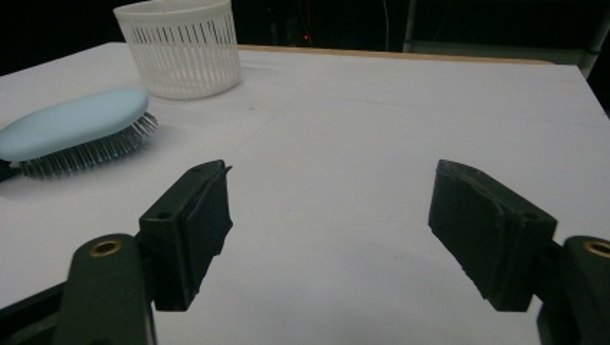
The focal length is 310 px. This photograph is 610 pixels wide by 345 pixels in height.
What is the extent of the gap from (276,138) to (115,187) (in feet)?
0.432

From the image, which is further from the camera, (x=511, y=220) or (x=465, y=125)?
(x=465, y=125)

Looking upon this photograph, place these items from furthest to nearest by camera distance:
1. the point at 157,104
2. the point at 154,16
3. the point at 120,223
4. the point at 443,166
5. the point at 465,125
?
1. the point at 157,104
2. the point at 154,16
3. the point at 465,125
4. the point at 120,223
5. the point at 443,166

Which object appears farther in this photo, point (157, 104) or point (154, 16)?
point (157, 104)

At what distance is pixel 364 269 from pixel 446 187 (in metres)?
0.083

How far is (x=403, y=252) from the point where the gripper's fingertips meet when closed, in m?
0.080

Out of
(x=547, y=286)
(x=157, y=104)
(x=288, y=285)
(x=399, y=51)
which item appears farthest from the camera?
(x=399, y=51)

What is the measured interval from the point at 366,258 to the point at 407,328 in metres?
0.040

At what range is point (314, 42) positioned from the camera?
1.944 metres

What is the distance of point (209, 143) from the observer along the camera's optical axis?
278mm

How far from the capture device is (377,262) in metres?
0.164

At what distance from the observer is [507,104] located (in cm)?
29.8

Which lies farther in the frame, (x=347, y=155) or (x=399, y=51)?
(x=399, y=51)

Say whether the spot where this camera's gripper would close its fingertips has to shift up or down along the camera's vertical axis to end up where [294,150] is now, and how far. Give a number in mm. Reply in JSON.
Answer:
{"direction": "up", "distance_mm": 25}

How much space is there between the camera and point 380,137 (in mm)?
266

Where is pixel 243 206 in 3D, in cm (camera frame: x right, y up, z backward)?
(-4.0, -2.2, -20.7)

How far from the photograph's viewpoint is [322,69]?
0.415 m

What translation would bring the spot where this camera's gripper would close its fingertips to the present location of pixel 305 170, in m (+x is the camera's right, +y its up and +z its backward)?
(-0.008, 0.008, -0.122)

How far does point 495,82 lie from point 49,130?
424 millimetres

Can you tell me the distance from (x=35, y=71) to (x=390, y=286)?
64.3 cm

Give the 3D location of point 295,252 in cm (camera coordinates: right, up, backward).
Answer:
(-0.5, -4.4, -17.3)

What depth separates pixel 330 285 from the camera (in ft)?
0.510

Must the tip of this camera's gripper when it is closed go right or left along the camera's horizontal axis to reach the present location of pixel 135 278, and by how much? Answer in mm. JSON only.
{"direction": "left", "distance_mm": 39}

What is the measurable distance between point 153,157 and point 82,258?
0.737 ft

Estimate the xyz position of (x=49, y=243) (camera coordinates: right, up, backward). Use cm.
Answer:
(-15.8, -4.4, -19.2)

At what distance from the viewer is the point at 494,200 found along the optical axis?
0.076 m

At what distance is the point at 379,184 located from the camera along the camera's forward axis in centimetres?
21.5
